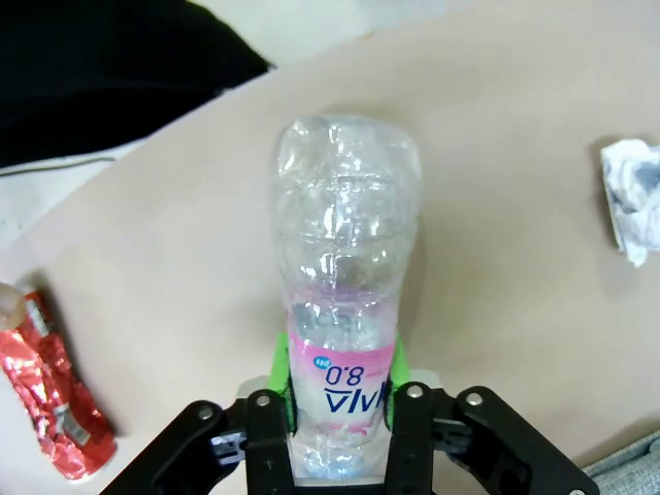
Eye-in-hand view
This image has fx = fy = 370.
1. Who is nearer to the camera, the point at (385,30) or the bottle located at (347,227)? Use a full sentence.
Of the point at (385,30) and the bottle located at (347,227), the lower depth value goes to the bottle located at (347,227).
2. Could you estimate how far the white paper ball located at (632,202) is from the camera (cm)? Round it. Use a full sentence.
Measured from the camera, the white paper ball located at (632,202) is 11cm away.
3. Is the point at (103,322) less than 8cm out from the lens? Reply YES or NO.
NO
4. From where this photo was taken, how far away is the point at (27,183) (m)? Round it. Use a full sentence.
From where the picture was taken, the point at (27,183) is about 1.18m away.
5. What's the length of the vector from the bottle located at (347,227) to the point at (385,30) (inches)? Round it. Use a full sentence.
The distance from the bottle located at (347,227) to the point at (385,30) is 3in.
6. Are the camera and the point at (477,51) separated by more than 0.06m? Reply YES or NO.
YES
